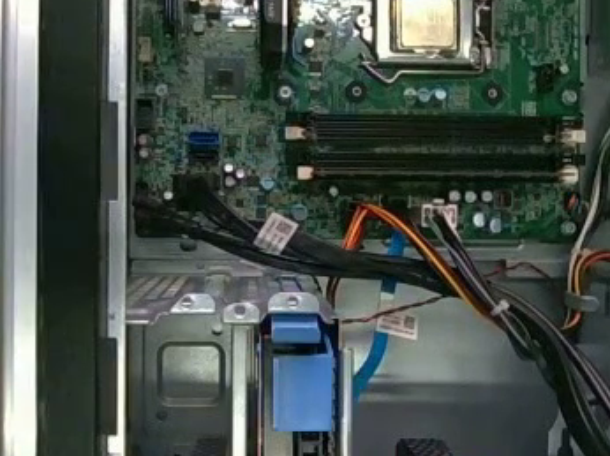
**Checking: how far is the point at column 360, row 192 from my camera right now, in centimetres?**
38 centimeters.

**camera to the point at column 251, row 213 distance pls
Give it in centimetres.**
37 centimeters.

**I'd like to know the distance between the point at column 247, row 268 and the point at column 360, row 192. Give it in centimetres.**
7 centimeters.

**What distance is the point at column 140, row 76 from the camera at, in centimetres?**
37 centimeters.

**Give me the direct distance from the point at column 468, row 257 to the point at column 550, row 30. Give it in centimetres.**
15 centimeters.

